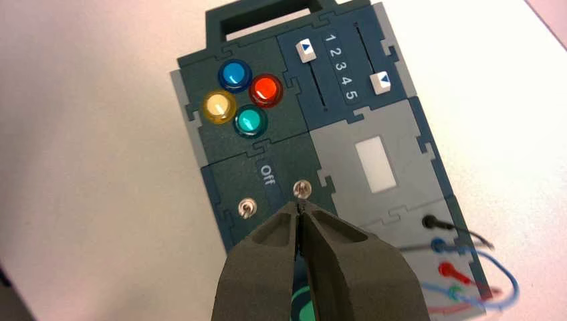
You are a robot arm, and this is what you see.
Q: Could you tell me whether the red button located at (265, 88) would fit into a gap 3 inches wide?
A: yep
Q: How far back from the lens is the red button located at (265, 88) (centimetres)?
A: around 26.4 centimetres
